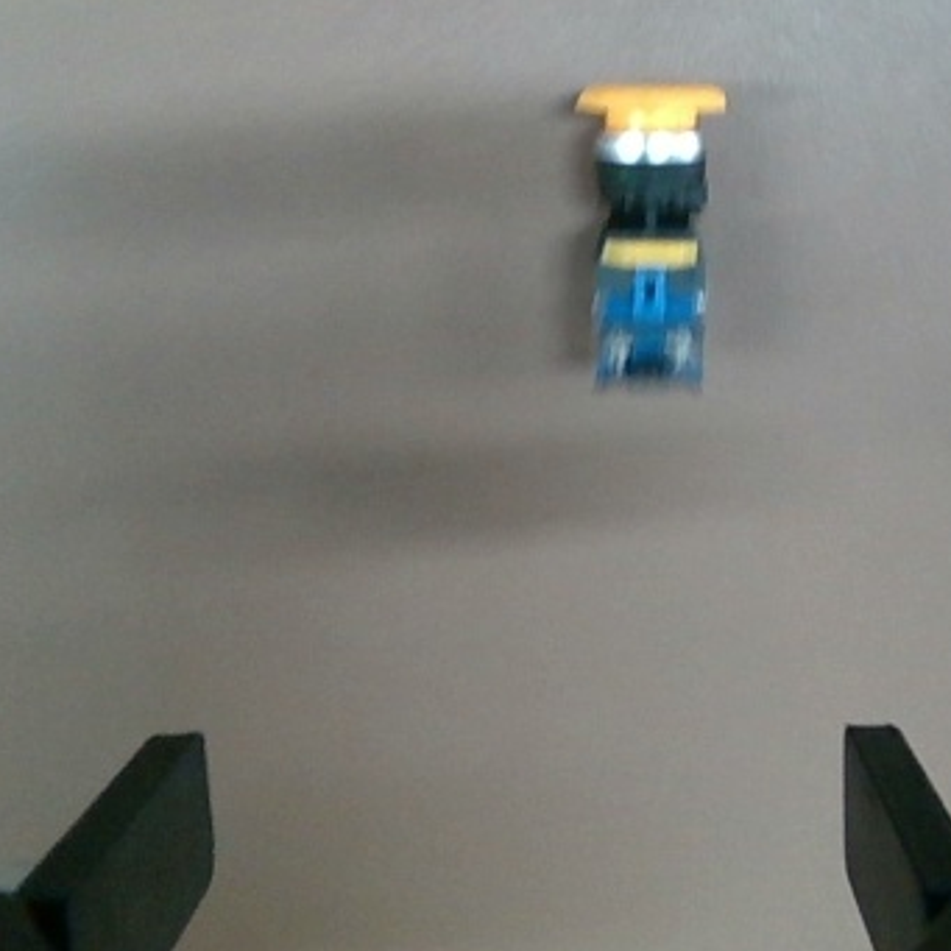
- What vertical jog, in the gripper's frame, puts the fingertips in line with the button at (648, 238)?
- Up by 7.6 cm
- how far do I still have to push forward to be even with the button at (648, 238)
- 13.2 cm
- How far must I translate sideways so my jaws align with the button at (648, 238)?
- Right by 2.6 cm
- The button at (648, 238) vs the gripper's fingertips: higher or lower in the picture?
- Higher
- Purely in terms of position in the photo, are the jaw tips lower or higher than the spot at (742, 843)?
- Higher
